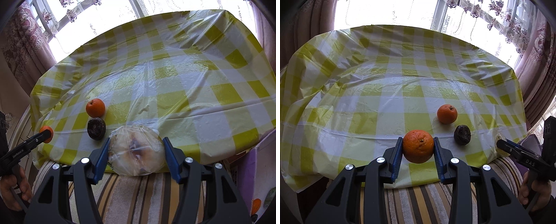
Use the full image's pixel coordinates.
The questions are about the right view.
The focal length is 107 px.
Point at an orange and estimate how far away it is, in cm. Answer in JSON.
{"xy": [418, 146], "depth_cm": 9.9}
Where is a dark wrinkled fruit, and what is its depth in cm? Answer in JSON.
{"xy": [462, 135], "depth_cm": 19.6}
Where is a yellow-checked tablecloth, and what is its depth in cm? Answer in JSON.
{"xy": [376, 82], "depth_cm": 29.0}
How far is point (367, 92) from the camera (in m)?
0.25
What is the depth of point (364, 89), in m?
0.26
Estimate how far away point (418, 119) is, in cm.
23.0
